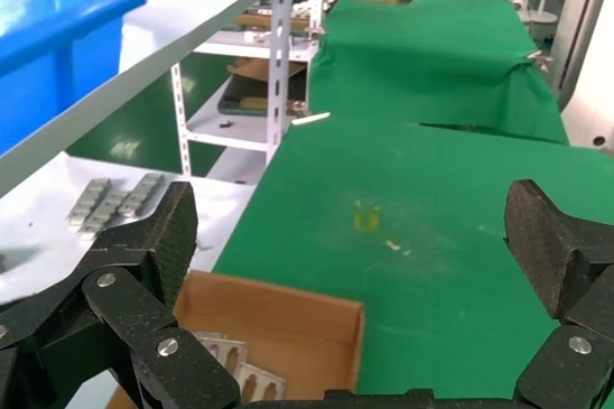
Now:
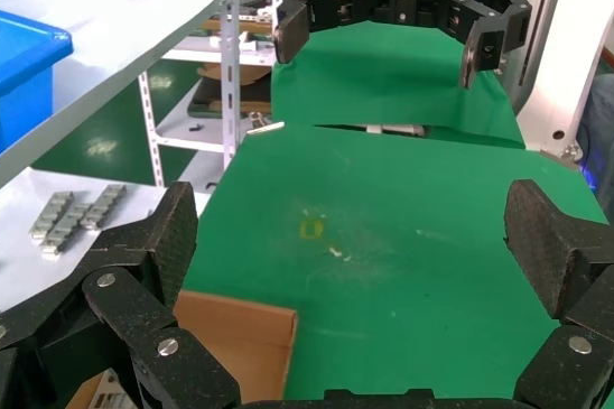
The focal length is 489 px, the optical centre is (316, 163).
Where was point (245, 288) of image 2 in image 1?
[300, 280]
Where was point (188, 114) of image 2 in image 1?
[219, 111]
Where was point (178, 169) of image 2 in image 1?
[207, 166]
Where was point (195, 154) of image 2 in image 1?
[224, 150]
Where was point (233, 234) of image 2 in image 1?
[283, 224]
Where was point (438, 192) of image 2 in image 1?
[497, 187]
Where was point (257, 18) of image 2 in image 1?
[293, 14]
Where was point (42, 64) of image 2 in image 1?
[115, 11]
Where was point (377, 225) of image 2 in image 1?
[434, 219]
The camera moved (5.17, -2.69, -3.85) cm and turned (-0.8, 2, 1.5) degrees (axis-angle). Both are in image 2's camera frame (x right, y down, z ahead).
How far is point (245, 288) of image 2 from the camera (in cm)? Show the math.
In image 1: (300, 280)
Lens distortion: small
Without the rotation = (300, 280) rotated by (0.8, -2, -1.5) degrees = (286, 274)
Disparity in x = 286 - 245 = 41 px
Pixels from centre = 286 - 316 = -30 px
Depth = (focal length * move right - pixels from centre * move ahead) / disparity = (489 * 5.17 - (-30) * (-3.85)) / 41 = (2528.13 - 115.5) / 41 = 2412.63 / 41 = 58.8 cm
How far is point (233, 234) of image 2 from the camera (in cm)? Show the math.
In image 1: (283, 224)
Lens distortion: small
Without the rotation = (283, 224) rotated by (0.8, -2, -1.5) degrees = (267, 218)
Disparity in x = 267 - 233 = 34 px
Pixels from centre = 267 - 316 = -49 px
Depth = (focal length * move right - pixels from centre * move ahead) / disparity = (489 * 5.17 - (-49) * (-3.85)) / 34 = (2528.13 - 188.65) / 34 = 2339.48 / 34 = 68.8 cm
